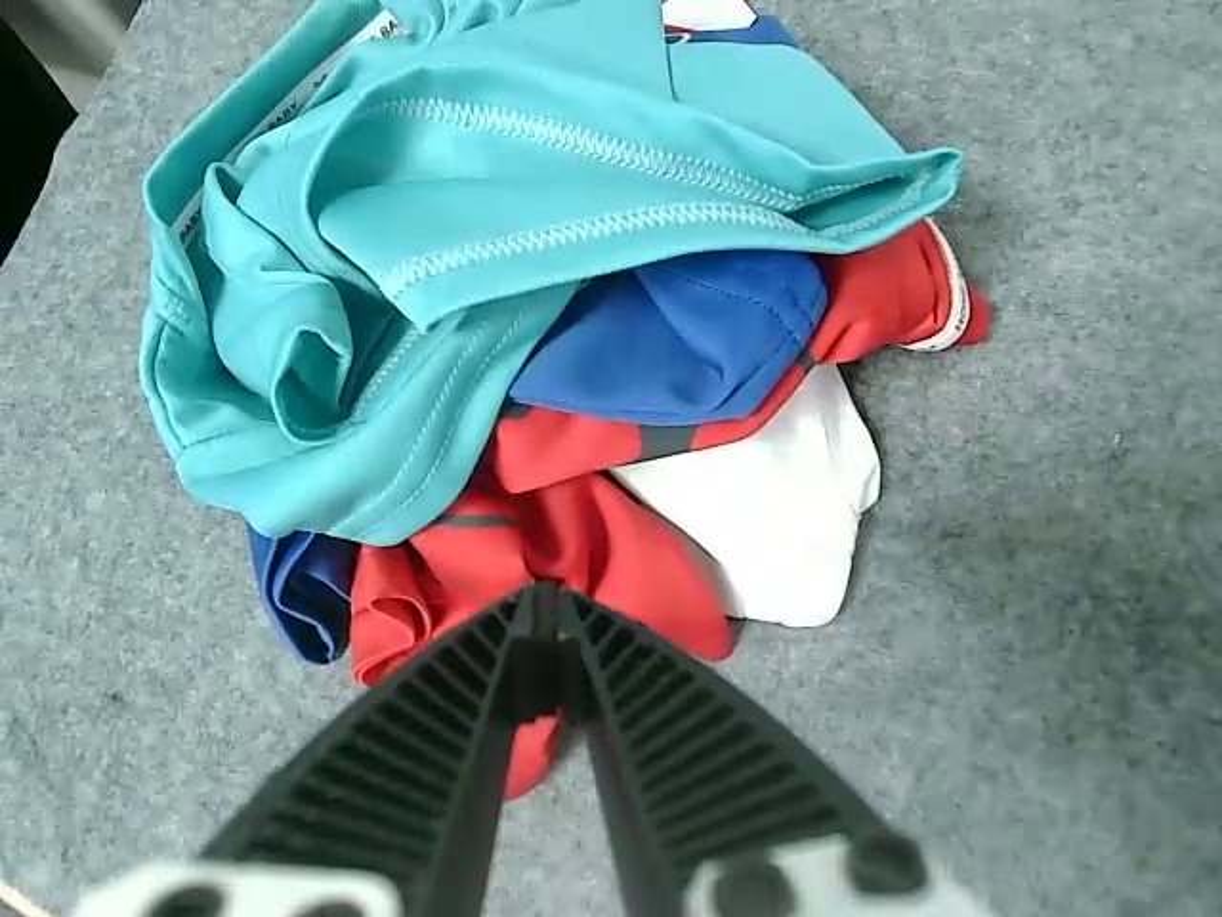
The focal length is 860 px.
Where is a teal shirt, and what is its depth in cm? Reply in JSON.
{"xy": [371, 253], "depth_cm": 20.4}
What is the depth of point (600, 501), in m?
0.254
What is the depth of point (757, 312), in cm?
21.1
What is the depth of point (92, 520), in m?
0.346
